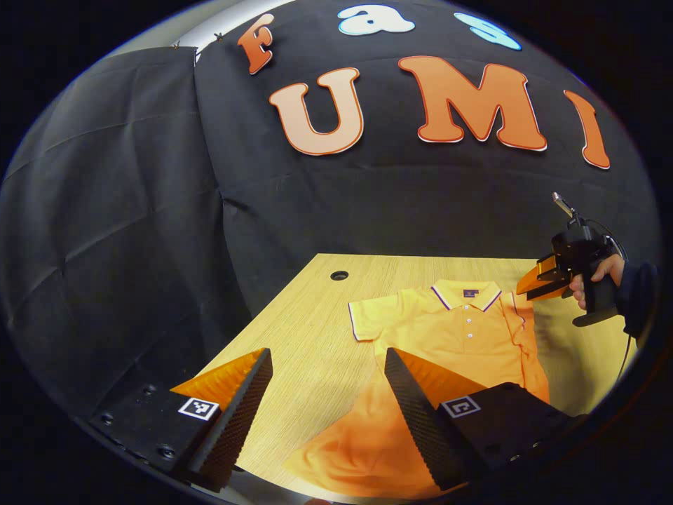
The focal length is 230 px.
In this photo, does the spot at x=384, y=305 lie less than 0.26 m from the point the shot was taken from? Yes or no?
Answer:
no
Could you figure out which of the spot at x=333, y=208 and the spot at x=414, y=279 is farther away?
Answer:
the spot at x=333, y=208
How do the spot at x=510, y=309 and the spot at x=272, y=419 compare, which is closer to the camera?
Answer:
the spot at x=272, y=419
